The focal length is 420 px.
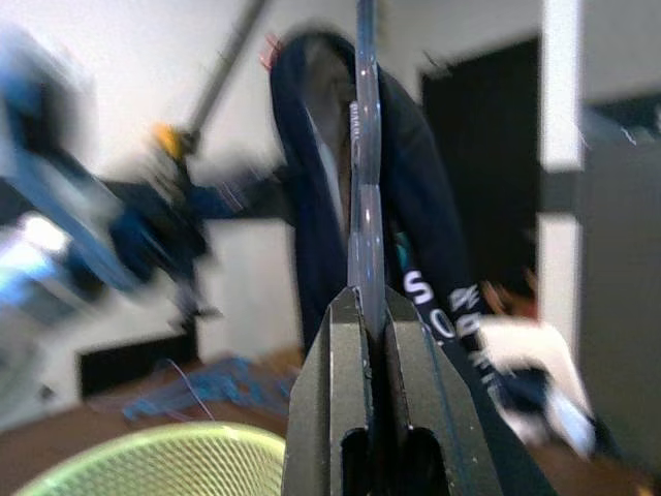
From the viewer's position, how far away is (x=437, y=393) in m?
0.068

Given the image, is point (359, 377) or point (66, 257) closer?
point (359, 377)

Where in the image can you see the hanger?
[365, 187]

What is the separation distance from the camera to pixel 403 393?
0.224 feet

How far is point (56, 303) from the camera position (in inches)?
9.23

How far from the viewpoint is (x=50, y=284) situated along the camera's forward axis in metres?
0.225

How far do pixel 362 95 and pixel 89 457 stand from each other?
0.586 meters

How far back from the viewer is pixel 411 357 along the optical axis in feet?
0.244

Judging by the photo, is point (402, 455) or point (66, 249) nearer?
point (402, 455)

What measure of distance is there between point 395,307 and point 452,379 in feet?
0.066

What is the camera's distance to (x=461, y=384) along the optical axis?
7.1cm

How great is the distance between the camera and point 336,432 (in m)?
0.062

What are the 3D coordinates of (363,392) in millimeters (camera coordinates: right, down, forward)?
(5, 24, 67)

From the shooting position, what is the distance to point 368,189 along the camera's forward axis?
0.340ft

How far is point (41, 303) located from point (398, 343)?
236mm

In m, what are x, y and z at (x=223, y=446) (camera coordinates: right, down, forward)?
(-0.142, 0.268, 0.547)

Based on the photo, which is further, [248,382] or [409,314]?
[248,382]

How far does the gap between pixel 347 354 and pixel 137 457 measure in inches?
22.82
